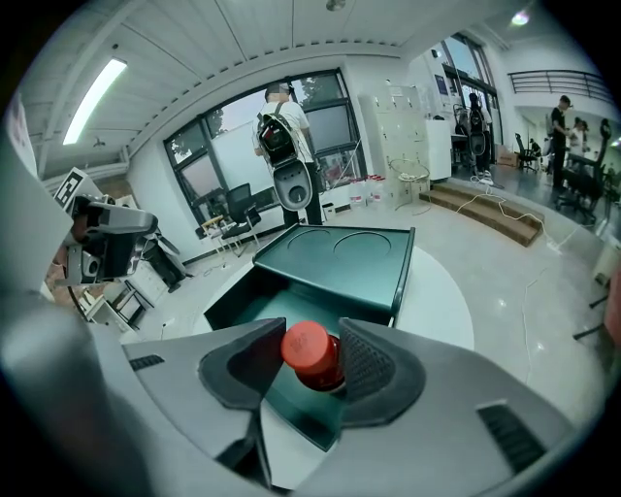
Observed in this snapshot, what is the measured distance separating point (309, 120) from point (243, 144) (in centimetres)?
125.1

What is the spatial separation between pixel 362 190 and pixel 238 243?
2.474 m

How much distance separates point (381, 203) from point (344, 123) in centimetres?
164.7

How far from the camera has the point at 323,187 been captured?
2.681 metres

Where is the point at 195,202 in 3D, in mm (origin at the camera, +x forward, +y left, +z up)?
(2465, 2423, 911)

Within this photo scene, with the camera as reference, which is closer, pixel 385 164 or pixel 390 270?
pixel 390 270

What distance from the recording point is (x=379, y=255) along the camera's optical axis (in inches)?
7.09

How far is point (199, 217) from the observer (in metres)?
2.623

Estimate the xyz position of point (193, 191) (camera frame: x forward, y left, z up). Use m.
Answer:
(2.373, 2.424, 1.114)

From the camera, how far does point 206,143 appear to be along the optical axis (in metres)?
2.004

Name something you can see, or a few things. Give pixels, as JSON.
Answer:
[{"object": "red cap", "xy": [312, 349]}]

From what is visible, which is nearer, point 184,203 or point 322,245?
point 322,245

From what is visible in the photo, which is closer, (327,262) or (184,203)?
(327,262)

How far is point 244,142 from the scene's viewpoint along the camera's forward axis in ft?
7.109

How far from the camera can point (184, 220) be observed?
2310 mm

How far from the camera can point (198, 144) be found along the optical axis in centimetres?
199.1

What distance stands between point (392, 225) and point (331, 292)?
1.850 m

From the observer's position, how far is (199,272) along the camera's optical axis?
2.184 m
